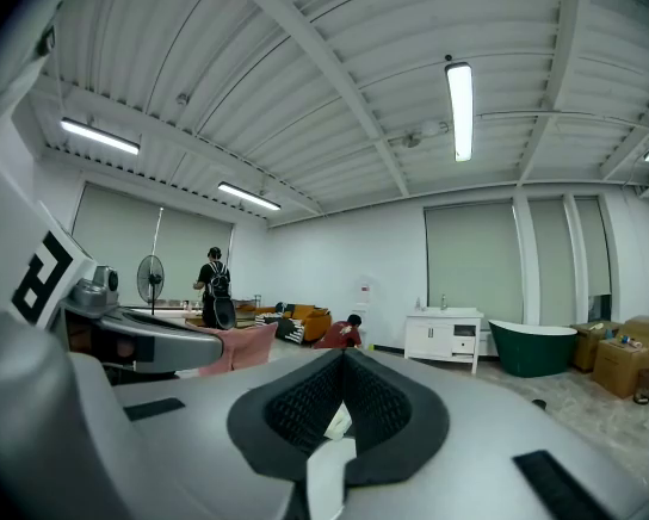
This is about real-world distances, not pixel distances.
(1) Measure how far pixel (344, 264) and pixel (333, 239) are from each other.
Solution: 0.63m
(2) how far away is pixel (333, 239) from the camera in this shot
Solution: 3.87m
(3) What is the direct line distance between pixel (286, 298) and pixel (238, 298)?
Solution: 1.32m
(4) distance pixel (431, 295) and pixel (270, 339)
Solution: 2.59m
